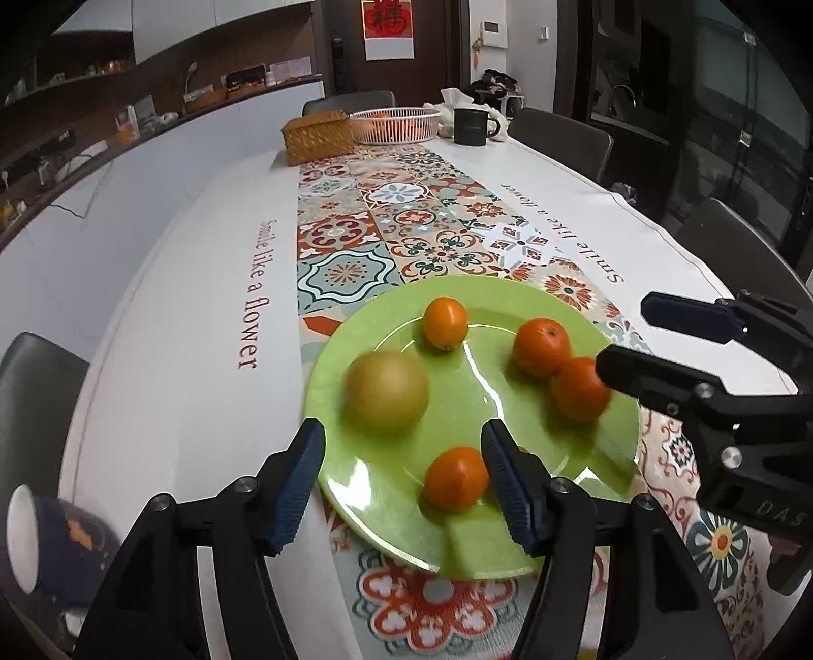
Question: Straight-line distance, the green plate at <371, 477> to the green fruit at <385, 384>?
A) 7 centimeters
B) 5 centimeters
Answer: B)

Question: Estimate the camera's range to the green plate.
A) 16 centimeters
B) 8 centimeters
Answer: A)

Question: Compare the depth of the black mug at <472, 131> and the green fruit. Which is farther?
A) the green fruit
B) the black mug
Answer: B)

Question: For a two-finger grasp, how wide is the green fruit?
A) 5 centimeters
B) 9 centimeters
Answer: A)

